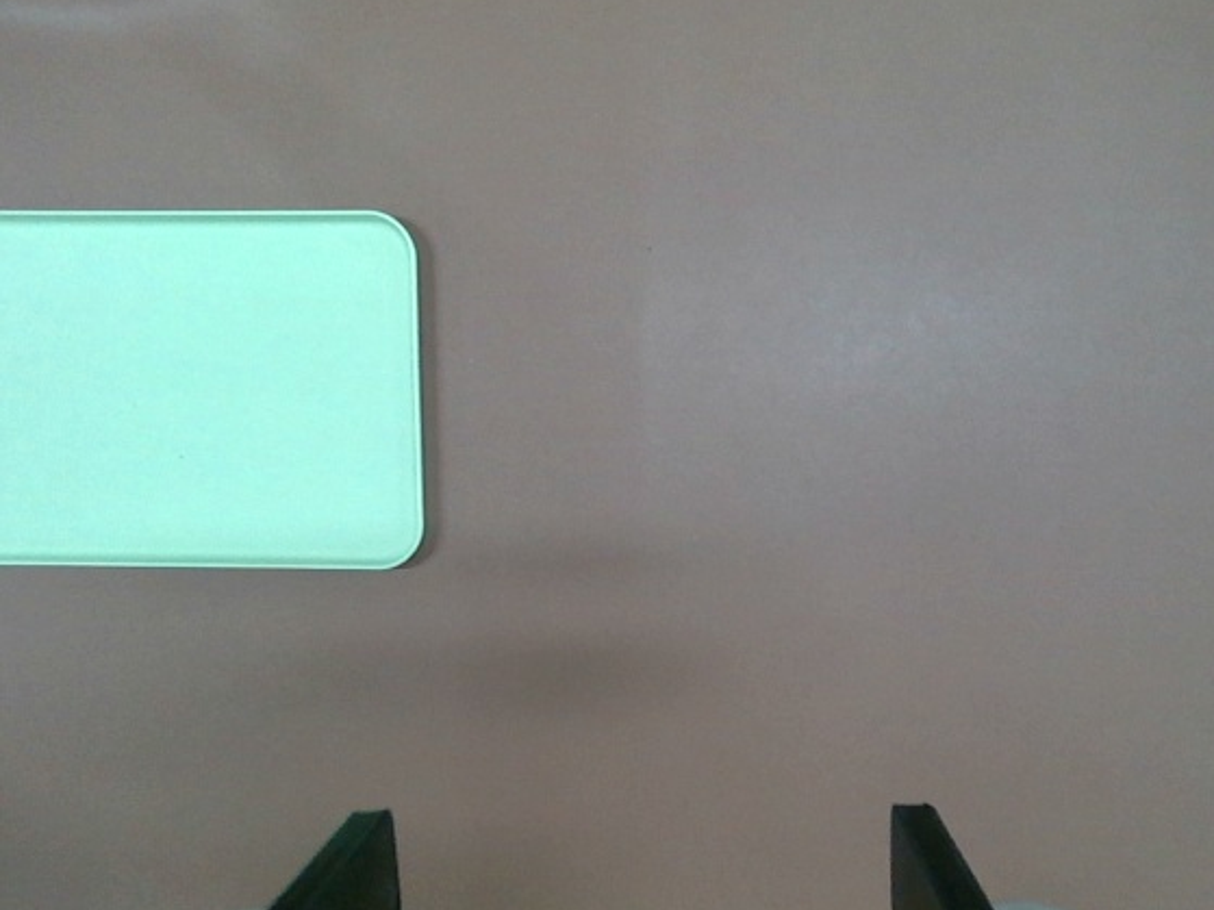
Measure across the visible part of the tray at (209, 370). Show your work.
Real size ≈ 26.6 cm
Edge pixels: (211, 213), (211, 565)
Apparent size = 565 - 213 = 352 px
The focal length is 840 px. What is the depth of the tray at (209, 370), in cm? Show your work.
Depth = focal length * real size / apparent size = 840 * 26.6 / 352 = 63.5 cm
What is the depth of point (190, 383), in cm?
63.3
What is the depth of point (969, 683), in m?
0.643
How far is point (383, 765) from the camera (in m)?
0.668
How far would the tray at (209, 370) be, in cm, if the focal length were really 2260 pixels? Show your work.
Depth = focal length * real size / apparent size = 2260 * 26.6 / 352 = 170.8 cm
